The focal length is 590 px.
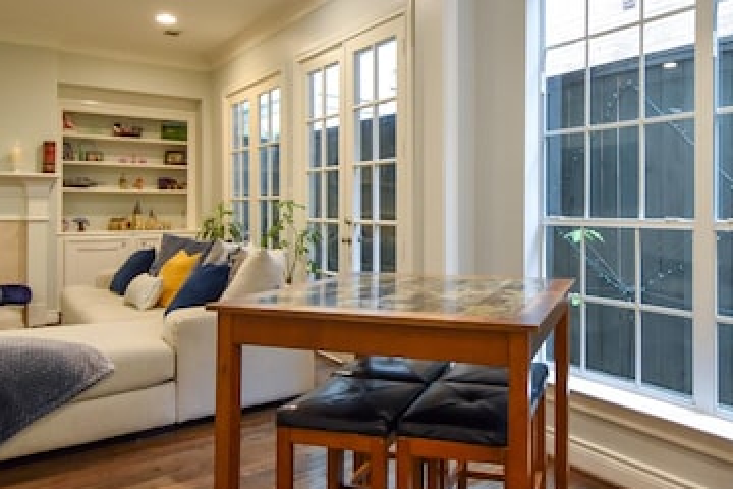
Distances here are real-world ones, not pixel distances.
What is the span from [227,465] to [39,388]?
5.38ft

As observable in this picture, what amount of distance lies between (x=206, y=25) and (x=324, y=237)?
2.39 meters

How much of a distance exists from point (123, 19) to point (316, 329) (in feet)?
15.8

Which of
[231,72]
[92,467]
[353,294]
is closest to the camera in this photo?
[353,294]

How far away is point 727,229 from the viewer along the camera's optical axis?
194 cm

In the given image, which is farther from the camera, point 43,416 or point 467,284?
point 43,416

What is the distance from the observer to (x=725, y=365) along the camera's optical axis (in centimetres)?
202

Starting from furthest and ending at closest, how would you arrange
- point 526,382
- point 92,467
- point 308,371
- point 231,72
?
1. point 231,72
2. point 308,371
3. point 92,467
4. point 526,382

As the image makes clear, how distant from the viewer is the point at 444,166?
2871 millimetres

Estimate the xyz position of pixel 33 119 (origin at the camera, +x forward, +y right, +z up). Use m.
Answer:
(6.00, -3.05, 1.20)

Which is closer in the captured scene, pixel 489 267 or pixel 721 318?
pixel 721 318

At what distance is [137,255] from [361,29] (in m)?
2.71

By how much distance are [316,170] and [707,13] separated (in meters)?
3.02

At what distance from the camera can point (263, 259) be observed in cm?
324

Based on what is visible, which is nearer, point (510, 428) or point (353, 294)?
point (510, 428)

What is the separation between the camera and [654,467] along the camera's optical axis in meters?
2.11

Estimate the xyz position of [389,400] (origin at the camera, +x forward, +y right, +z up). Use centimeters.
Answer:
(160, 7, -41)

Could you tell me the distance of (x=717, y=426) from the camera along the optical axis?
1920mm

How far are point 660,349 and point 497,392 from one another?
1033 millimetres

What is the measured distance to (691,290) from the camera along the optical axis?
2.08 meters

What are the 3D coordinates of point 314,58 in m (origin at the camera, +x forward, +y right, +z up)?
(4.41, -0.36, 1.40)

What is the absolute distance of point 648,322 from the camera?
2.27 m

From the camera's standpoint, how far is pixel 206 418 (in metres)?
3.29
